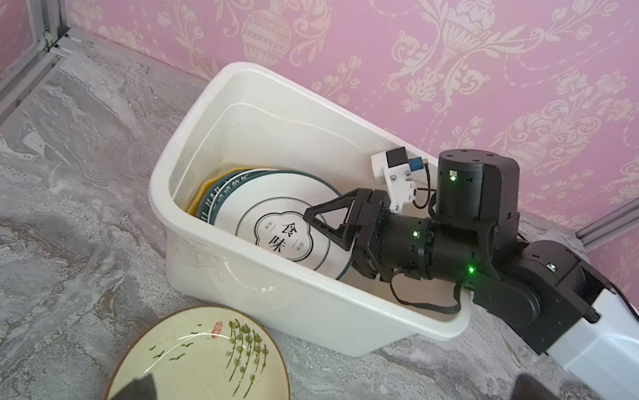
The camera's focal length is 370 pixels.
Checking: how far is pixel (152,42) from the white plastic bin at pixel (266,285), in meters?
~0.485 meters.
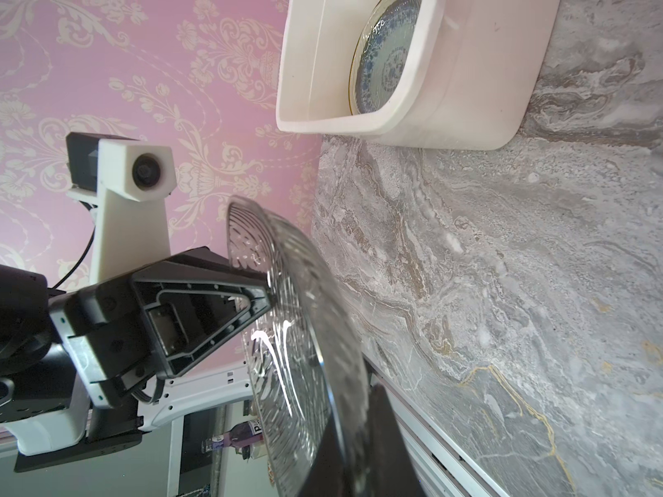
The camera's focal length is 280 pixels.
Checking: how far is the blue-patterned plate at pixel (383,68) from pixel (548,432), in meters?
~0.464 meters.
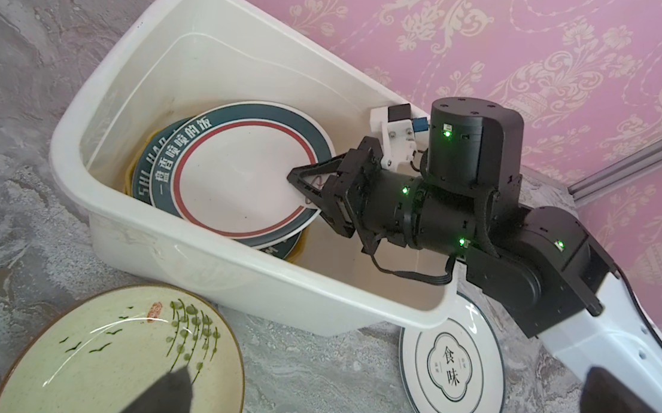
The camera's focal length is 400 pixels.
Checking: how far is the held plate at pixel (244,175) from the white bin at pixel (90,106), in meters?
~0.186 meters.
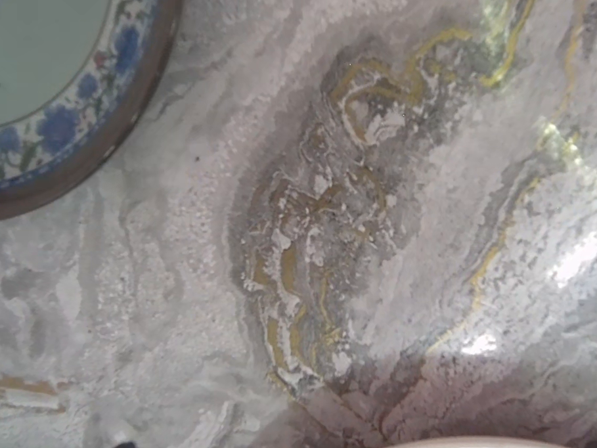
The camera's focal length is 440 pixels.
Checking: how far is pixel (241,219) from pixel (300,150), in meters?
~0.027 meters.
